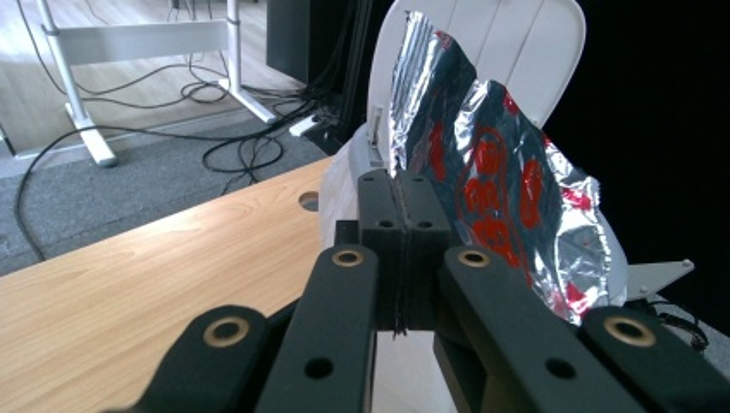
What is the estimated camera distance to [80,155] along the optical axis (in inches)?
58.12

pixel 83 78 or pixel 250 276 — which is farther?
pixel 83 78

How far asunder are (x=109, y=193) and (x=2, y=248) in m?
0.335

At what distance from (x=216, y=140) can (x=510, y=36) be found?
1660mm

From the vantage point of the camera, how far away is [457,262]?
0.077 metres

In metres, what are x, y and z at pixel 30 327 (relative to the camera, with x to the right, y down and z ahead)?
(-0.340, 0.123, 0.377)

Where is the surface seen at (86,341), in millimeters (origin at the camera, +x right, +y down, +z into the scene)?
(-284, 138, 378)

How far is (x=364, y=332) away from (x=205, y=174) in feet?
5.329

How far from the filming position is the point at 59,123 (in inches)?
62.45

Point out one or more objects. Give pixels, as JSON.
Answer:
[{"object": "packet", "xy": [500, 181]}]

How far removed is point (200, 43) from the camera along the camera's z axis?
1.809 metres

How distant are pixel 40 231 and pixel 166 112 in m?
0.829

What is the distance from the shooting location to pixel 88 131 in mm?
1541

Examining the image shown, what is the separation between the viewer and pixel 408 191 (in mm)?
109

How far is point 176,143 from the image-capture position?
5.418ft

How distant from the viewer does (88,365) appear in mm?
362

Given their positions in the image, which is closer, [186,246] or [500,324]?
[500,324]

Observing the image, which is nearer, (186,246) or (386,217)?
(386,217)
